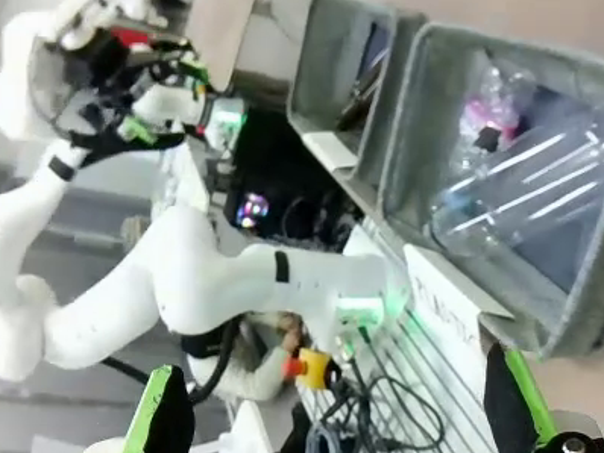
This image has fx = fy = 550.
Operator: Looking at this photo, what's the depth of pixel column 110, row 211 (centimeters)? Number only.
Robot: 585
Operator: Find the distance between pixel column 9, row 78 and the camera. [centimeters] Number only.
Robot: 59
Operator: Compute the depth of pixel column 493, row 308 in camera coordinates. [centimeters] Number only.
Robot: 44
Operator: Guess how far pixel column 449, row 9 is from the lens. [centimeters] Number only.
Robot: 67
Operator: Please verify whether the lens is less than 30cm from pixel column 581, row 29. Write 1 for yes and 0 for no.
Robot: 0
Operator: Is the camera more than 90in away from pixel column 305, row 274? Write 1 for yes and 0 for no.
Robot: 0
